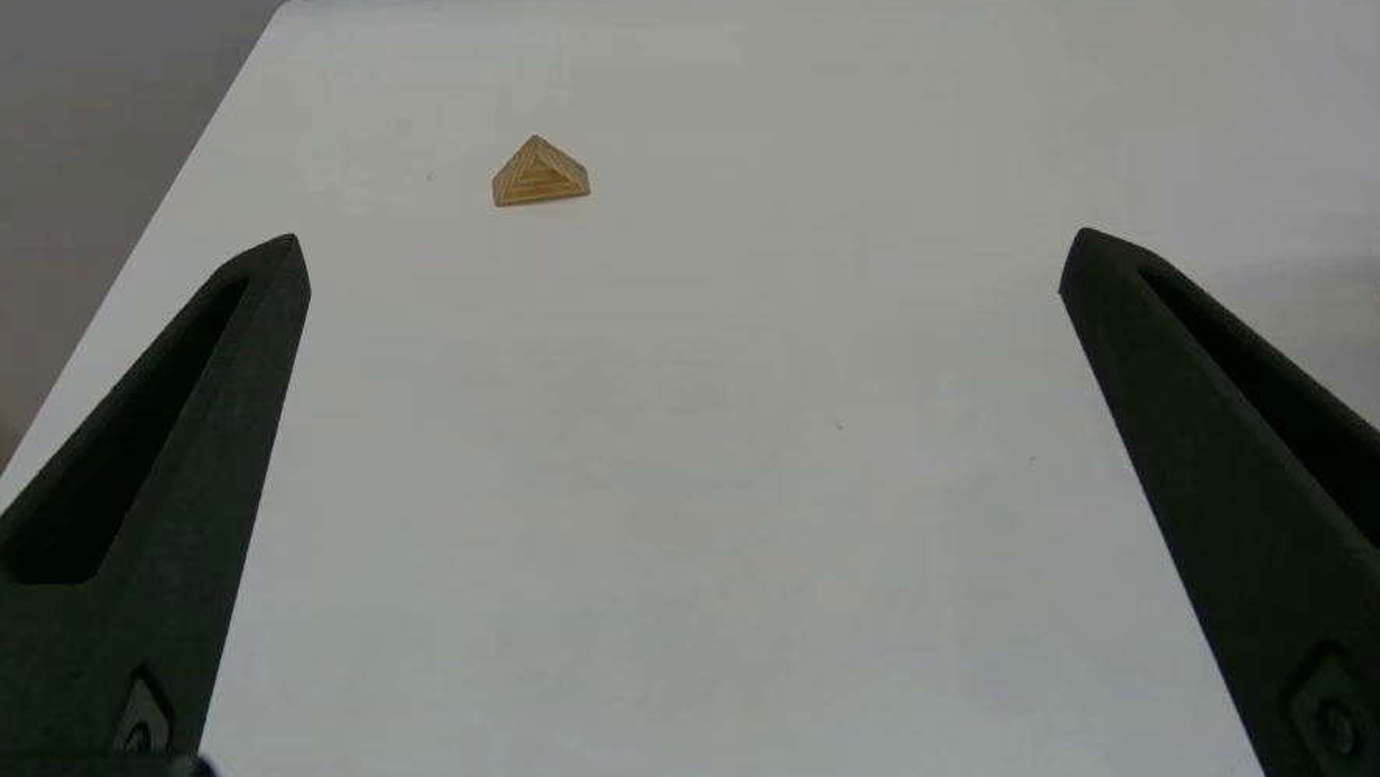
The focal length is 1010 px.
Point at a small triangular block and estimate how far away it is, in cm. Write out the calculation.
Position in the image: (538, 178)
Edge pixels: (496, 174), (579, 162)
Span in the image = √((579 − 496)² + (174 − 162)²) = 84 px
Actual span ≈ 4.2 cm
Distance = focal length × actual span ÷ span in the image = 1010 × 4.2 ÷ 84 = 50.5 cm
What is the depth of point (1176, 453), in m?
0.100
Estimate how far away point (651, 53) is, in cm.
61.5
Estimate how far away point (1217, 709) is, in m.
0.290
